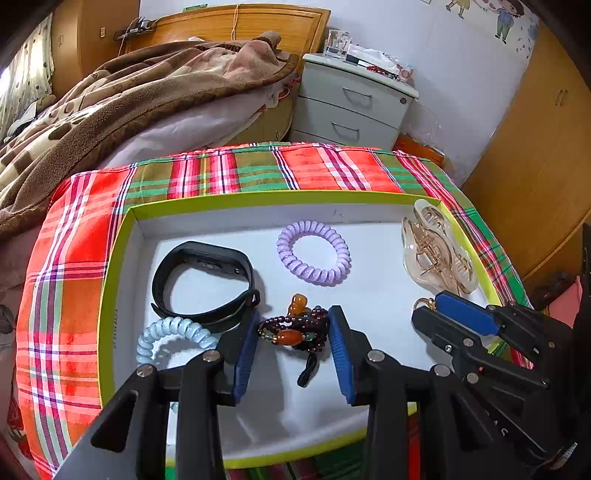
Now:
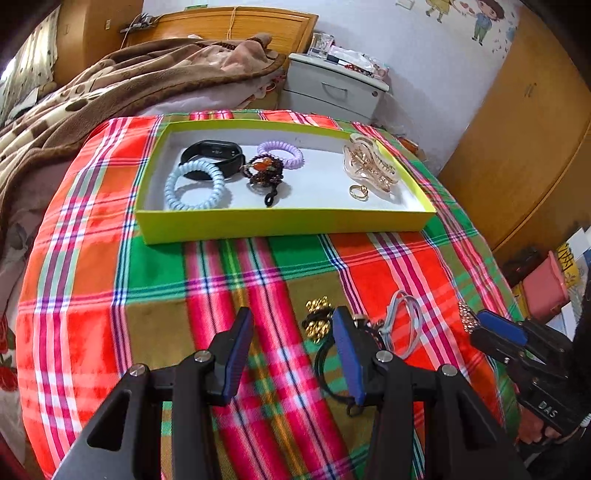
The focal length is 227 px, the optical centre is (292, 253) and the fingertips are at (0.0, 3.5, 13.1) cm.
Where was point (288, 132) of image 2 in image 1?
[324, 205]
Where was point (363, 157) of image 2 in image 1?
[435, 252]
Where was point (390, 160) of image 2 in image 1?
[463, 245]
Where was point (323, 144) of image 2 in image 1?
[372, 214]
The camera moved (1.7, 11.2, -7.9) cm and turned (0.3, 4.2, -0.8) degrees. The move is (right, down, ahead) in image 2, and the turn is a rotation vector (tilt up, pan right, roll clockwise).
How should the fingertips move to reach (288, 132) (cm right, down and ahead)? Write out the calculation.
In image 1: (324, 205)
Lens distortion: too large to triangulate
Depth by eye ≈ 25.0 cm
Right of the camera ≈ -0.4 cm
Down from the camera ≈ -14.8 cm
From the fingertips = (right, down, depth) − fingertips = (-0.4, -14.8, 25.0) − (0.0, 3.5, 13.1) = (-0.4, -18.3, 11.9) cm
Would closing now pinch that exact spot? no
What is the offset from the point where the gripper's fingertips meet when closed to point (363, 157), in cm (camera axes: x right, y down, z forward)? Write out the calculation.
In image 1: (435, 252)
Lens distortion: too large to triangulate
Depth by eye ≈ 23.5 cm
Right of the camera ≈ 8.1 cm
Down from the camera ≈ -11.1 cm
From the fingertips = (right, down, depth) − fingertips = (8.1, -11.1, 23.5) − (0.0, 3.5, 13.1) = (8.1, -14.6, 10.4) cm
Would closing now pinch that exact spot? no
